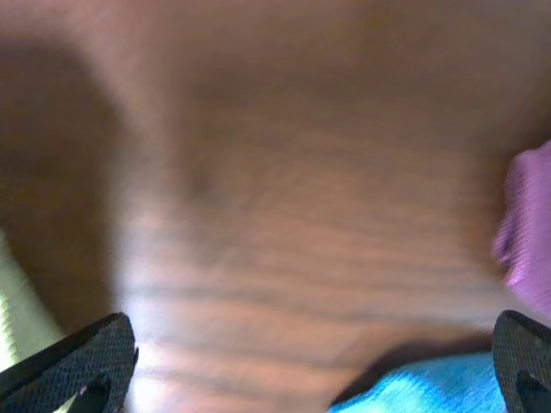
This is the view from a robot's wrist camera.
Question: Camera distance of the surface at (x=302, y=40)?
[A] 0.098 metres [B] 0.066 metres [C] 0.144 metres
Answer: [C] 0.144 metres

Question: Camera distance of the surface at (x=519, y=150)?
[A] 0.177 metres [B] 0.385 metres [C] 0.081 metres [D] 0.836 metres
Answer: [A] 0.177 metres

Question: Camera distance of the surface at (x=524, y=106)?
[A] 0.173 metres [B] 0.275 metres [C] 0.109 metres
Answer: [A] 0.173 metres

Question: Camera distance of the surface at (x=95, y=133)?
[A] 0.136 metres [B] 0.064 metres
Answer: [A] 0.136 metres

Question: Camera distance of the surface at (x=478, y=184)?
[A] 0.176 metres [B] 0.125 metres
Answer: [A] 0.176 metres

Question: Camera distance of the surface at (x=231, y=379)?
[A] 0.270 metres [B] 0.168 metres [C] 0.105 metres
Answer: [B] 0.168 metres

